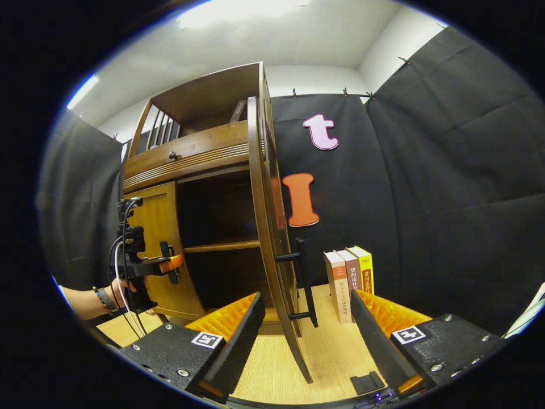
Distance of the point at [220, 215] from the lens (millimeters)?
817 mm.
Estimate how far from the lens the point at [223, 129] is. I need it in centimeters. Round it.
50 cm.
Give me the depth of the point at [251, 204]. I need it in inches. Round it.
31 in.
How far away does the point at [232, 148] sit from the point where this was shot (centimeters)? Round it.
48 cm.
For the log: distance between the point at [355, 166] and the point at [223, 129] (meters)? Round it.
0.77 m.
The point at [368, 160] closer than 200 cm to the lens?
Yes.
